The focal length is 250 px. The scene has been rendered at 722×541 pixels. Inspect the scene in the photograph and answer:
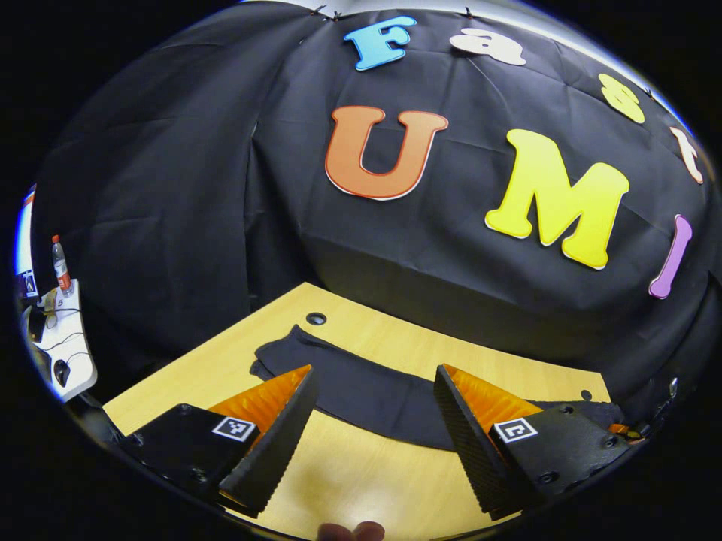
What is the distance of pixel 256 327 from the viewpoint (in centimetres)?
55.1

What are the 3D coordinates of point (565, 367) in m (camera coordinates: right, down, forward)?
(0.621, 0.342, 0.482)

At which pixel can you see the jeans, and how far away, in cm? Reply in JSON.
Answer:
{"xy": [362, 391], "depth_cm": 41.2}

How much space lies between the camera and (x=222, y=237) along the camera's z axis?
69.7 centimetres

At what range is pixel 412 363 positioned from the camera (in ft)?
1.707

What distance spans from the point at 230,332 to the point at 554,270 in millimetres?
794

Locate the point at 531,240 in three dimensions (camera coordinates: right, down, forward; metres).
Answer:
(0.384, -0.081, 0.445)

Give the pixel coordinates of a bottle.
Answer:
(60, 264)

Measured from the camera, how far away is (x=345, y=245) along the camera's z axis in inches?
25.28

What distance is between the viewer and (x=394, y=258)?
600mm

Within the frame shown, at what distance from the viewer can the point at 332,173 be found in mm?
596

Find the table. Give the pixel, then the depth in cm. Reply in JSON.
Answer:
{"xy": [385, 338], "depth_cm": 59.2}

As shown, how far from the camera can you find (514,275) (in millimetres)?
484

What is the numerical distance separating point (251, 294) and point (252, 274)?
0.303 ft

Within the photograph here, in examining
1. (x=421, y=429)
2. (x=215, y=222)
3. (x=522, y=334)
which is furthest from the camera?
(x=215, y=222)

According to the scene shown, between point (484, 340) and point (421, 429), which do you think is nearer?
point (421, 429)

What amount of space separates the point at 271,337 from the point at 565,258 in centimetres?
72.9

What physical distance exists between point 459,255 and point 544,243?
0.690 feet

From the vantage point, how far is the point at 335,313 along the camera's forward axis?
65.5 centimetres

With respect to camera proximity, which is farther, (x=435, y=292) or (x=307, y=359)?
(x=435, y=292)
